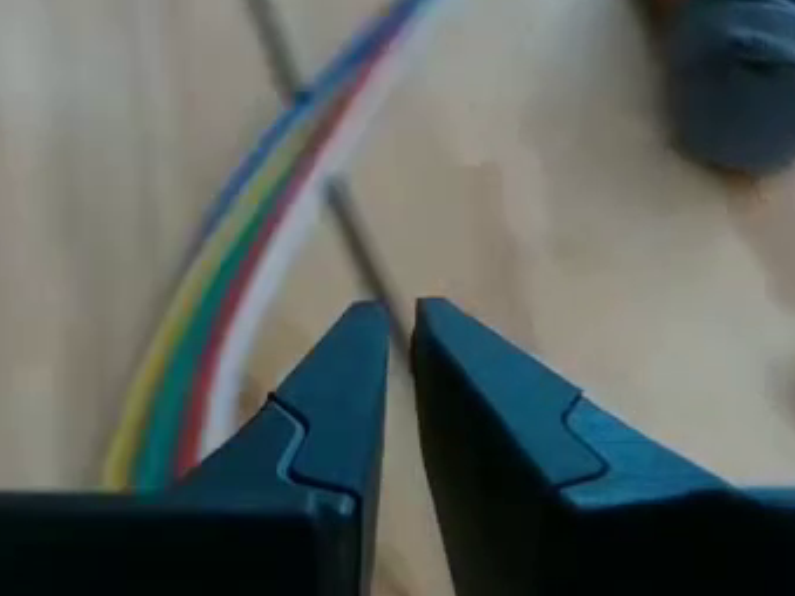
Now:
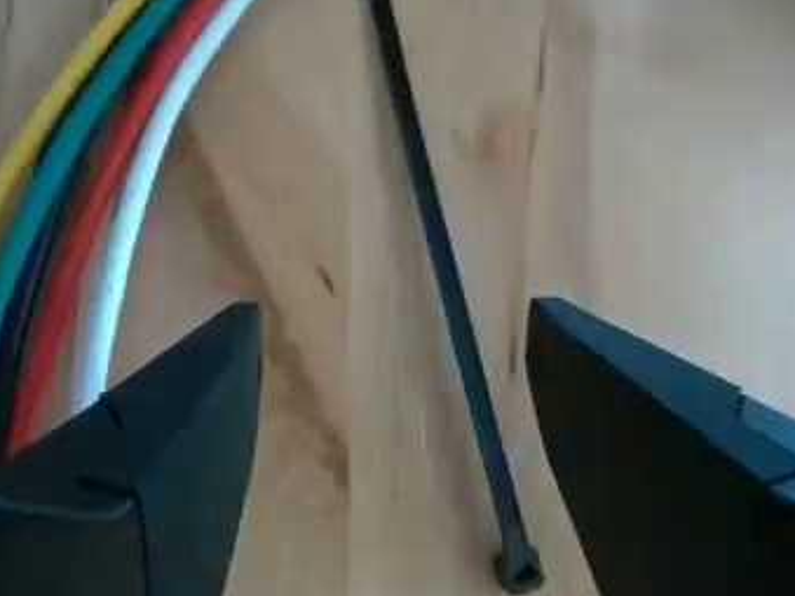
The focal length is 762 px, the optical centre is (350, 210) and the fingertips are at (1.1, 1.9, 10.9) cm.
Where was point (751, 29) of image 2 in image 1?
[627, 218]
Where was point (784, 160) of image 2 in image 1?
[677, 306]
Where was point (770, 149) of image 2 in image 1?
[664, 300]
